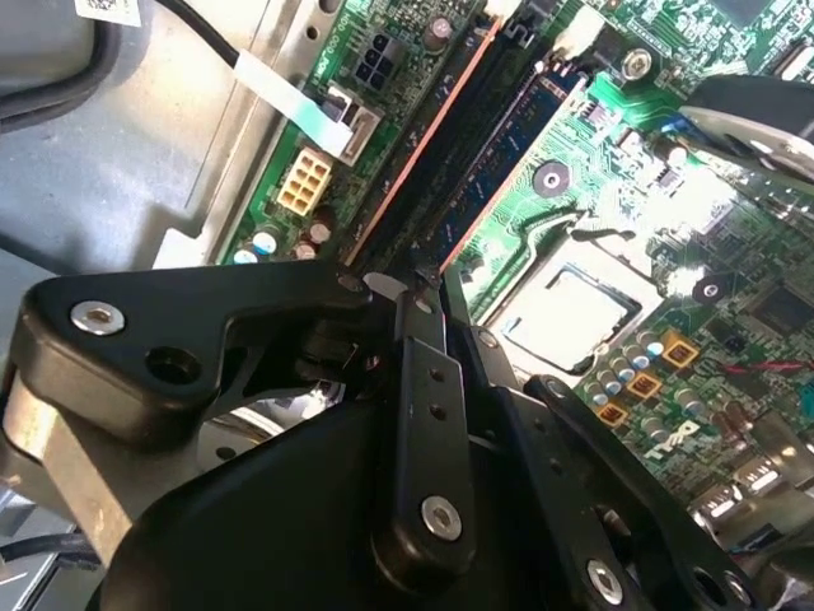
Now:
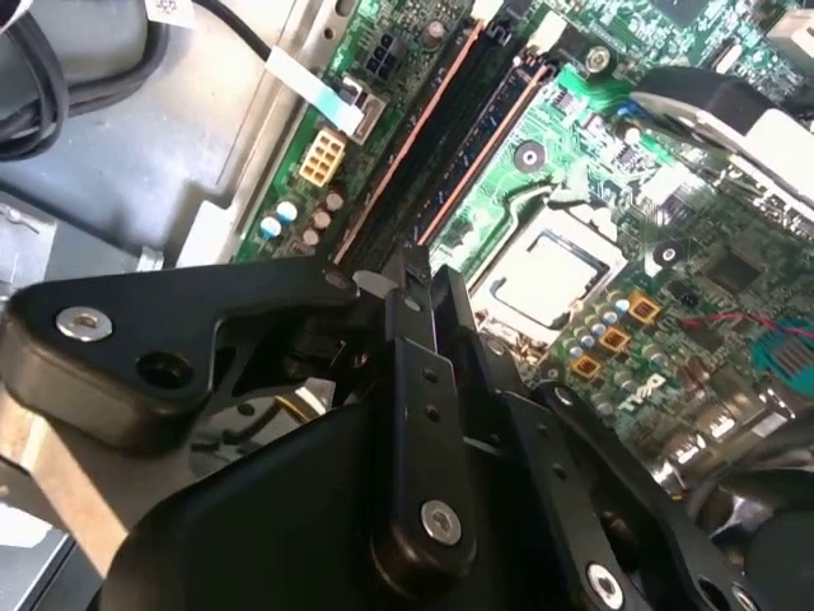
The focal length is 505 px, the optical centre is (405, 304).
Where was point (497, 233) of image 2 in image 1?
[512, 266]
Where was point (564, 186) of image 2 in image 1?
[591, 213]
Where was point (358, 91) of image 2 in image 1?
[346, 102]
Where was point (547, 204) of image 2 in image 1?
[571, 234]
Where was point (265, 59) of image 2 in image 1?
[232, 65]
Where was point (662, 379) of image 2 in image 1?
[695, 427]
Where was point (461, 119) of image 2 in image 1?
[471, 134]
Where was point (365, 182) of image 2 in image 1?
[357, 209]
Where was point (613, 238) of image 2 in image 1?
[647, 273]
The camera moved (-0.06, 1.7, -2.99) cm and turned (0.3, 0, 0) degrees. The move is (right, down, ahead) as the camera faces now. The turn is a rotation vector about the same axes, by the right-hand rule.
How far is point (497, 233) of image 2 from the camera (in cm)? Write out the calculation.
Same point in image 1: (512, 266)
Lens distortion: small
Corrected for the turn = (512, 266) rotated by (-0.3, 0, 0) degrees = (512, 269)
Disparity in y = 269 - 233 = 36 px
Pixels from centre = 269 - 304 = -35 px
Depth = (focal length * move down - pixels from centre * move ahead) / disparity = (505 * 1.7 - (-35) * (-2.99)) / 36 = (858.5 - 104.65) / 36 = 753.85 / 36 = 20.9 cm
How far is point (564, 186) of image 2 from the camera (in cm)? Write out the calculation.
Same point in image 1: (591, 213)
Lens distortion: small
Corrected for the turn = (591, 213) rotated by (-0.3, 0, 0) degrees = (591, 216)
Disparity in y = 216 - 186 = 30 px
Pixels from centre = 216 - 304 = -88 px
Depth = (focal length * move down - pixels from centre * move ahead) / disparity = (505 * 1.7 - (-88) * (-2.99)) / 30 = (858.5 - 263.12) / 30 = 595.38 / 30 = 19.8 cm
